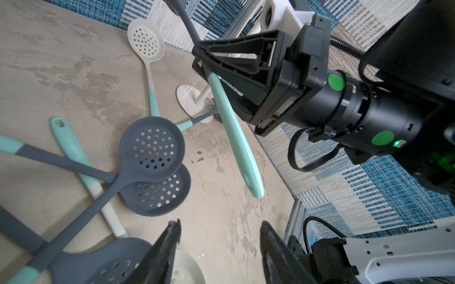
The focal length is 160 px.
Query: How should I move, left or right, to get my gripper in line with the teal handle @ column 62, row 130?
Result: Left.
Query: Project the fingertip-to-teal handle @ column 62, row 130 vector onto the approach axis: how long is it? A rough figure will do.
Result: Around 14 centimetres.
